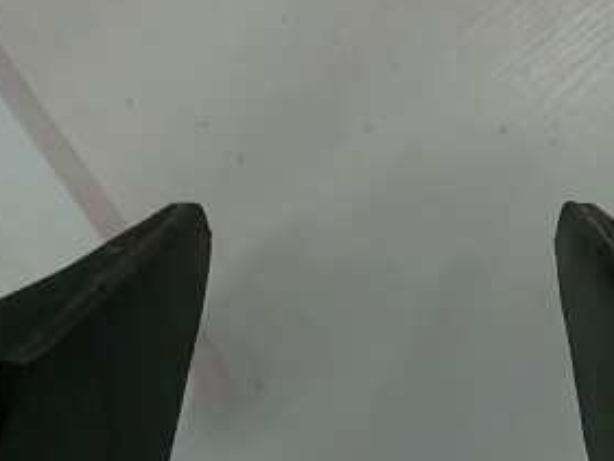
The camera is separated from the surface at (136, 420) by 121 millimetres.
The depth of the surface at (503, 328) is 277 millimetres.
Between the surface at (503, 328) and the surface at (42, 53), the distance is 184 millimetres.
